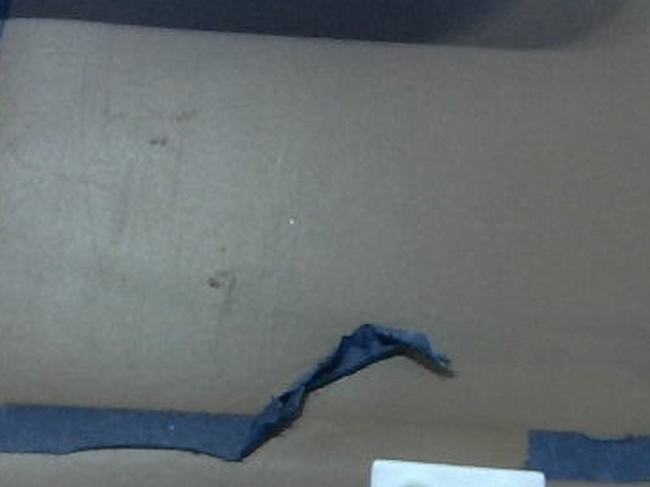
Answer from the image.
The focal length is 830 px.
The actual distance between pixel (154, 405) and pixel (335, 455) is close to 0.04 metres.
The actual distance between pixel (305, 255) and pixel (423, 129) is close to 0.04 metres.
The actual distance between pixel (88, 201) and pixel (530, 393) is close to 0.11 metres.
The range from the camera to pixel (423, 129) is 0.20 metres.
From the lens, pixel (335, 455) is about 0.17 metres away.
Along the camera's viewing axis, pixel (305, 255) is 0.19 metres out.
